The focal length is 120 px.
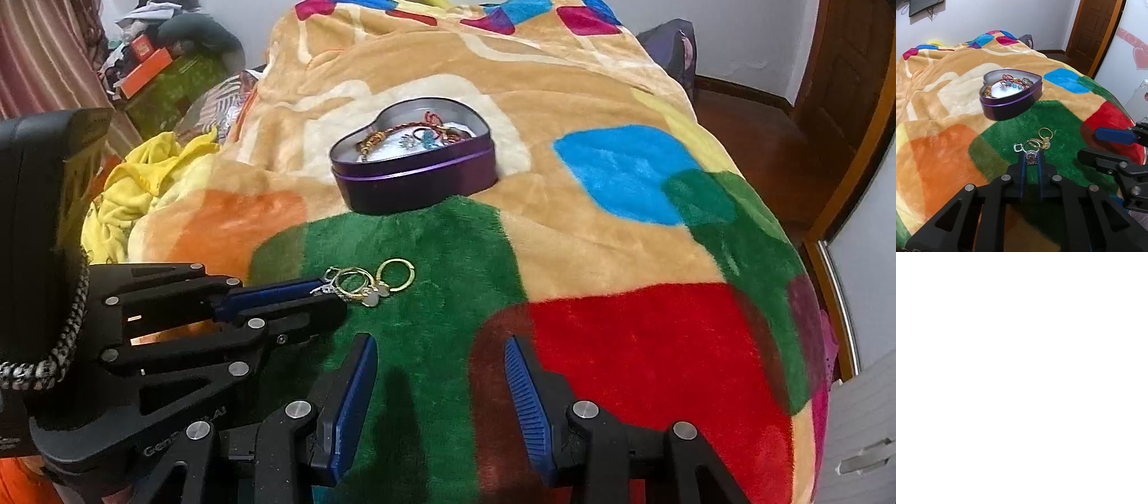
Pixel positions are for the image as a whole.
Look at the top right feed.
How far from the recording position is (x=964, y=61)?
242mm

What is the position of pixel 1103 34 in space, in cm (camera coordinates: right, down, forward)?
(109.8, -129.3, 99.6)

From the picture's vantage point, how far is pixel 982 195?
0.218 feet

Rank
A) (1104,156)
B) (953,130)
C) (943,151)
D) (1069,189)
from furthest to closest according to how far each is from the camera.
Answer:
1. (953,130)
2. (943,151)
3. (1104,156)
4. (1069,189)

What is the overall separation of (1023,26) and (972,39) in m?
0.69

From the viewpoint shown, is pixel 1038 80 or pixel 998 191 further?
pixel 1038 80

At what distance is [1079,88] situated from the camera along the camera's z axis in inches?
8.53

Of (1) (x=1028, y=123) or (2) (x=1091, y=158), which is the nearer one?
(2) (x=1091, y=158)

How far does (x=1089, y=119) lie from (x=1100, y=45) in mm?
1809

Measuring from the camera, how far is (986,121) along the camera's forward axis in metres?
0.16

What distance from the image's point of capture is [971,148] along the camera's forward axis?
131 millimetres

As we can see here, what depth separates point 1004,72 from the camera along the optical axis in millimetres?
202

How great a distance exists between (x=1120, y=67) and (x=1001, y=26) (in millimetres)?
1383

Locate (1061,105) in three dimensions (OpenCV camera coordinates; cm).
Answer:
(6.0, -3.2, 17.1)

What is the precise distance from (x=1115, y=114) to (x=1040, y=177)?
7.62 inches

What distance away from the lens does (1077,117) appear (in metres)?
0.17

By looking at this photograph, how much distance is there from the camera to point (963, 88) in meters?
0.21
